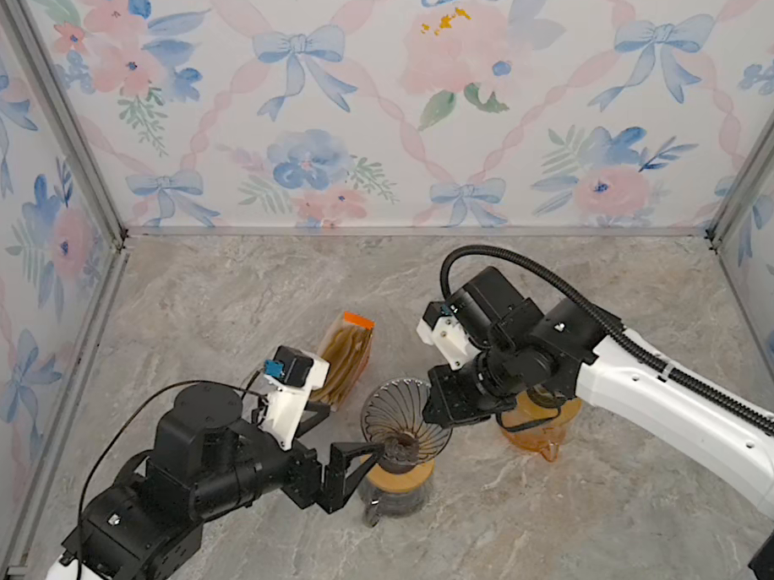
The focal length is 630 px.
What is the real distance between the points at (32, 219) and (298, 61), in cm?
49.4
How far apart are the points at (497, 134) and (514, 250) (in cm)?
23.1
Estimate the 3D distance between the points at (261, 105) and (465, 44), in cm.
35.5
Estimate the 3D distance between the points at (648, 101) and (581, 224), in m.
0.291
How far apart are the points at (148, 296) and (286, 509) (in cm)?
48.6
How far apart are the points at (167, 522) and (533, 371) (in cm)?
33.6
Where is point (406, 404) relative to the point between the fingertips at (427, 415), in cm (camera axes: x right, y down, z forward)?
-2.6, -1.3, 0.5
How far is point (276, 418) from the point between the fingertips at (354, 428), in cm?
11.4
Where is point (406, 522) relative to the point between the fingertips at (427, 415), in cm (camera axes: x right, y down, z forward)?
-2.2, 16.7, 9.4
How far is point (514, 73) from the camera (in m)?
1.035
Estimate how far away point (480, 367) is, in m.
0.672
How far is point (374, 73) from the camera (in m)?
1.035
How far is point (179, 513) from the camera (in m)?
0.534
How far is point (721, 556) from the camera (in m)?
0.857
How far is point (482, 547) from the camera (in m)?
0.862
